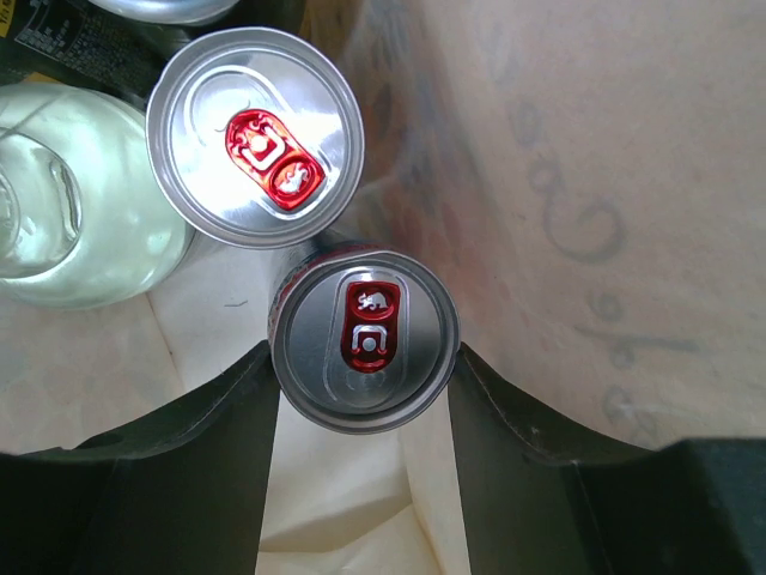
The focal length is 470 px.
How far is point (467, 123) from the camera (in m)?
0.103
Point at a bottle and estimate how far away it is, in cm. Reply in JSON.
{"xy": [91, 234], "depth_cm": 11.2}
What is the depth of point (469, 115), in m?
0.099
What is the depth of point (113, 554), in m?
0.060
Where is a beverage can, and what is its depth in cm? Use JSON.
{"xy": [256, 132], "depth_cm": 11.2}
